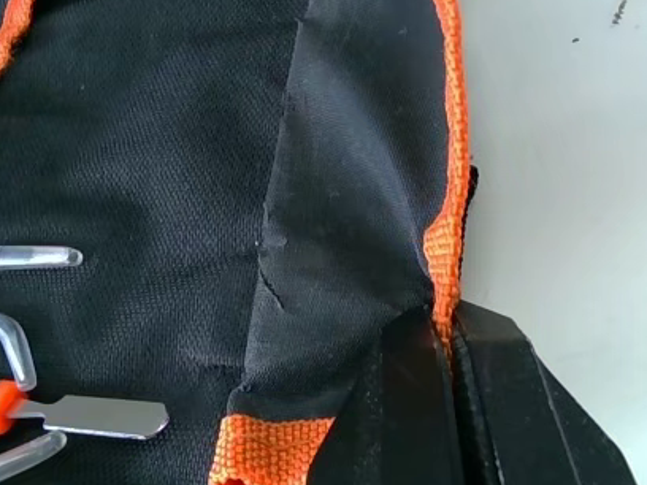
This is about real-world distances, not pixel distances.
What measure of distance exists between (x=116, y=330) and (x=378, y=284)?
0.165ft

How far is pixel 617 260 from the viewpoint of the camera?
107 millimetres

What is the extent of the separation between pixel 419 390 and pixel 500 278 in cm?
4.9

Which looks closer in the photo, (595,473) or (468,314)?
(595,473)

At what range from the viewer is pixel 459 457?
0.060 metres

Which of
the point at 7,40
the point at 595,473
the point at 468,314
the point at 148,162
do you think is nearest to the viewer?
the point at 595,473

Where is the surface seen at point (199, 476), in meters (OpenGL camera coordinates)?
(-0.020, -0.037, -0.100)

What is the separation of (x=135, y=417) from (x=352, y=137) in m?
0.064

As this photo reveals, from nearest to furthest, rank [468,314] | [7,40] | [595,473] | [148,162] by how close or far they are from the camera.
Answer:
[595,473]
[468,314]
[148,162]
[7,40]

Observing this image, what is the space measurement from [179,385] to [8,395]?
0.033 m

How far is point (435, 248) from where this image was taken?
3.86 inches

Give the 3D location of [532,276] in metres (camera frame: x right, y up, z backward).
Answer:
(0.038, -0.006, -0.110)

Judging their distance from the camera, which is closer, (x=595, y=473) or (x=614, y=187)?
(x=595, y=473)

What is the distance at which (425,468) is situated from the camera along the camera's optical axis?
59mm

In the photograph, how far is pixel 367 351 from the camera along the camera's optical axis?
0.098 m

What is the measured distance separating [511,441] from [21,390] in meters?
0.094

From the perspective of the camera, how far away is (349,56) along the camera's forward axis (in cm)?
12.7

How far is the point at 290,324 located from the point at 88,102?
84mm

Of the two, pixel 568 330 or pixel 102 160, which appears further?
pixel 102 160

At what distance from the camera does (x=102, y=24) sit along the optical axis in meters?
0.164

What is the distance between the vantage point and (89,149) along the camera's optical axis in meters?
0.144

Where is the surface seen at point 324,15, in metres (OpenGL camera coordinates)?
(0.000, 0.050, -0.139)

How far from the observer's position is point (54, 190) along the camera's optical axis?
5.56 inches
